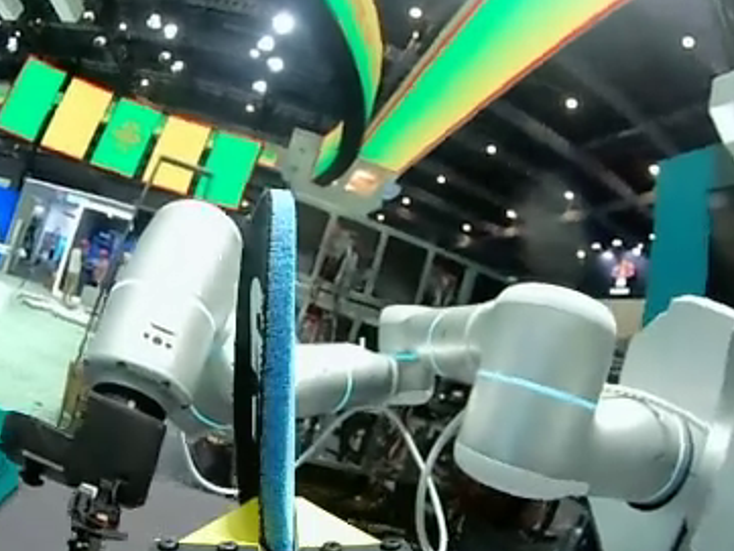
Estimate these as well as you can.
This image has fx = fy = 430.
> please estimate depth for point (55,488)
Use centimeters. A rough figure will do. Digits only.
58
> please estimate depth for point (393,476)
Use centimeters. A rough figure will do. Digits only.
268
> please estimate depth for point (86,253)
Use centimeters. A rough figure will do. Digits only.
560
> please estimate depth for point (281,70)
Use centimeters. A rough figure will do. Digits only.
549
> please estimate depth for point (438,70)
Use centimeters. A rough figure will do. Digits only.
477
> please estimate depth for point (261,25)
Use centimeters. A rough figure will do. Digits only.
472
